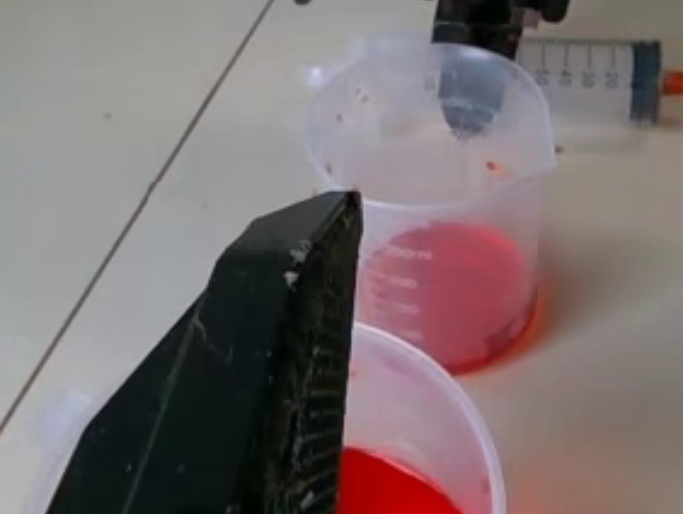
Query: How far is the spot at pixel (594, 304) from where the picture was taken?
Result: 337 millimeters
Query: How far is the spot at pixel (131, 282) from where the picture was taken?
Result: 374 millimeters
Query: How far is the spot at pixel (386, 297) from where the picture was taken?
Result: 303 millimeters
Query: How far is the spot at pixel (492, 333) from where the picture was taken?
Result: 317 millimeters
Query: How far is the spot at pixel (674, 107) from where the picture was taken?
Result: 399 millimeters
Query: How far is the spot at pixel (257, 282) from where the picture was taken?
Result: 76 millimeters
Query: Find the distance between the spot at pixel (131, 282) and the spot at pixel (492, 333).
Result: 141 millimeters
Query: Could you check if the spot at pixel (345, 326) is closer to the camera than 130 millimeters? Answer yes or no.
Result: yes
